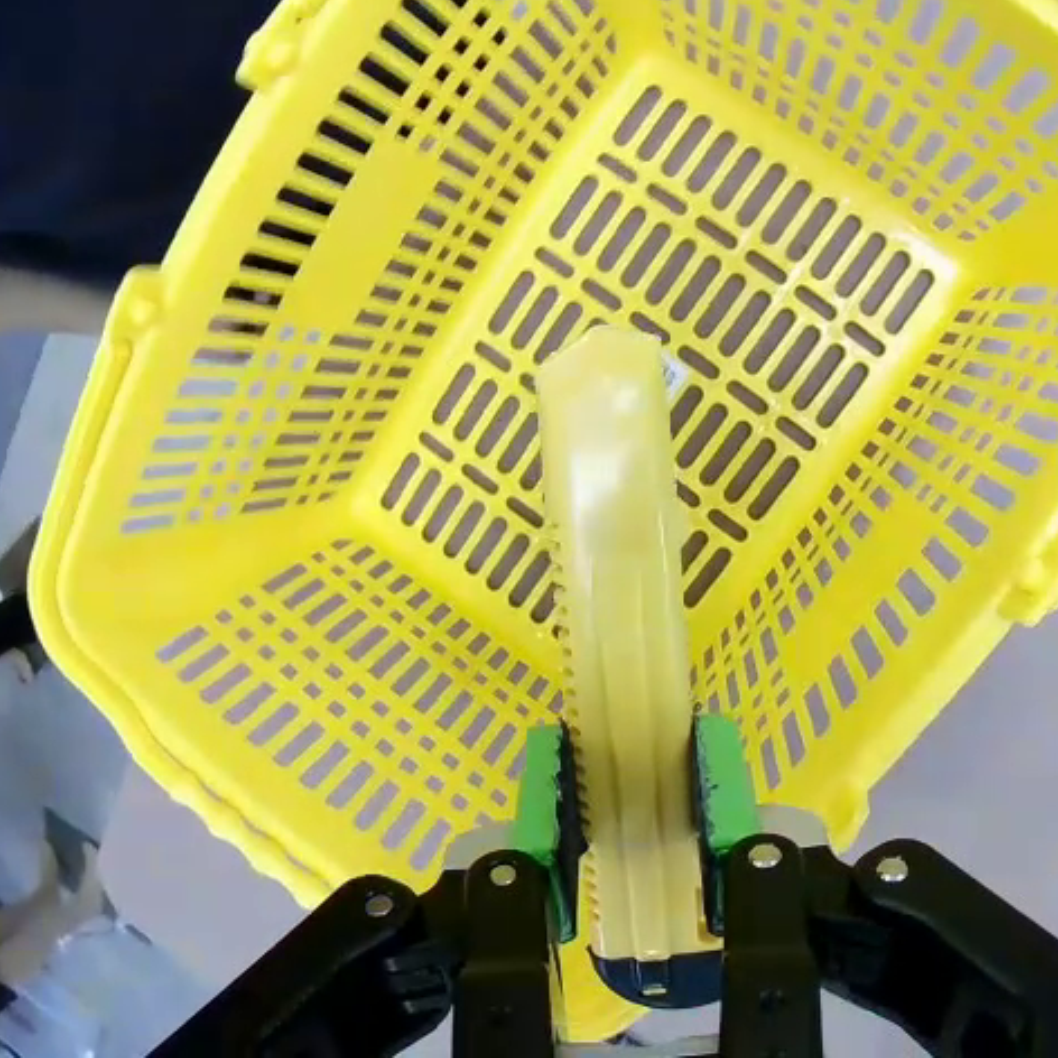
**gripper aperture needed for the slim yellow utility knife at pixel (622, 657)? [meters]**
0.021 meters

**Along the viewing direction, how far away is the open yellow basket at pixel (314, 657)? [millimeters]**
321 millimeters

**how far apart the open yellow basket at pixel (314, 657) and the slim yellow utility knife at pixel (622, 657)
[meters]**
0.222 meters

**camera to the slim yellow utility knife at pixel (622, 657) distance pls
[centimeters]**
13.4 centimeters

